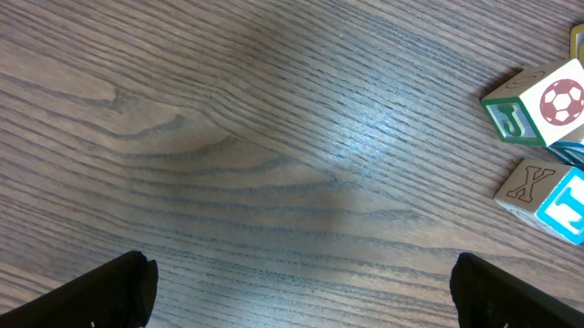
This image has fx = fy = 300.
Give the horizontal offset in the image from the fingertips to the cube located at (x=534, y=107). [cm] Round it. right by 11
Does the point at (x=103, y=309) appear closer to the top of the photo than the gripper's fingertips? no
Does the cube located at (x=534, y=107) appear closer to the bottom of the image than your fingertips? no
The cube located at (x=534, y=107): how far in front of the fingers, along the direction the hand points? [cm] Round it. 6
